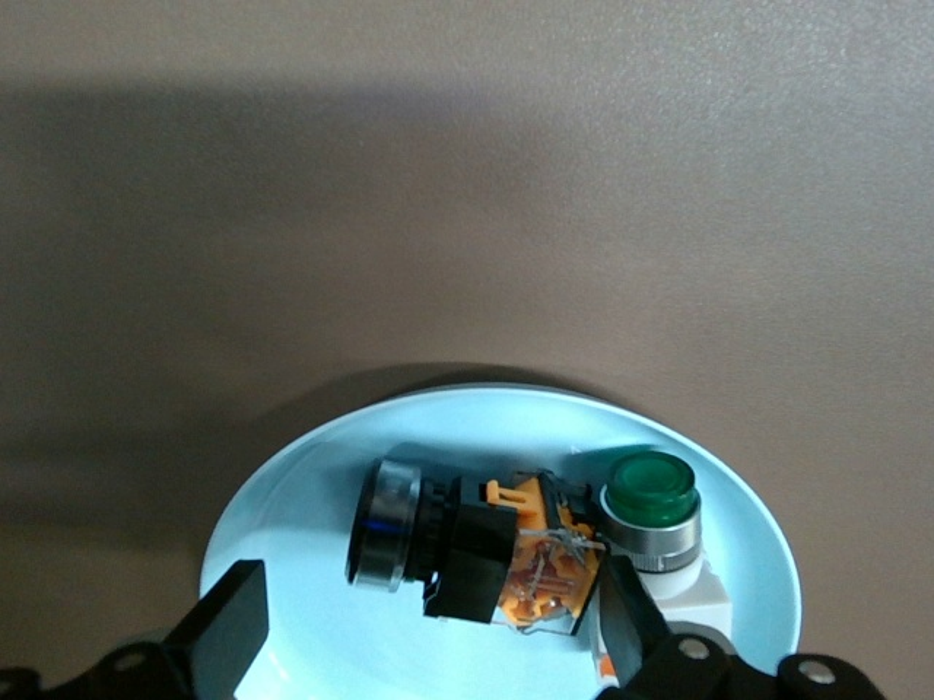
end effector to the smooth round pale blue plate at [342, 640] axial (centimeters) ... 3
alignment offset from the gripper axis to the smooth round pale blue plate (centimeters) ... left: 4 / down: 4
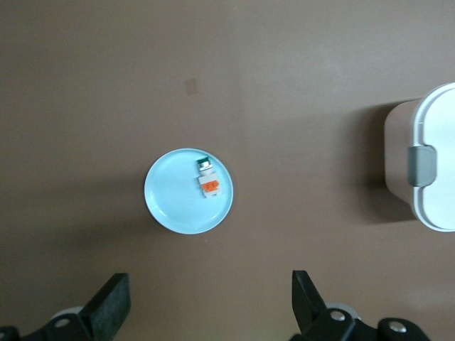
end effector to the blue plate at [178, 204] axial (centimeters) ... 42
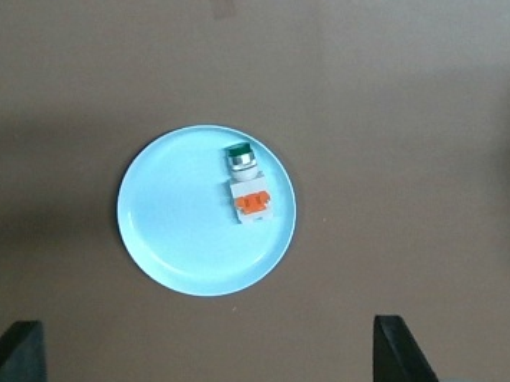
end effector to the blue plate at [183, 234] axial (centimeters) ... 42
